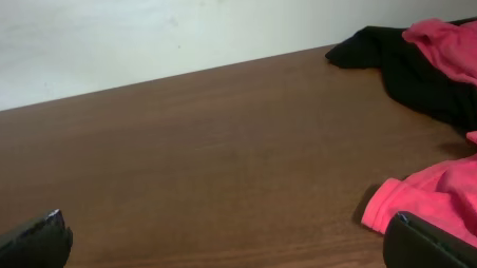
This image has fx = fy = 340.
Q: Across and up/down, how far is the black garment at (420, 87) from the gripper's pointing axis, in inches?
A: It's 9 in right and 3 in down in the gripper's frame.
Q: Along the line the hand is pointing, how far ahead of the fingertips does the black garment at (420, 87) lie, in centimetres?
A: Looks like 32 cm.
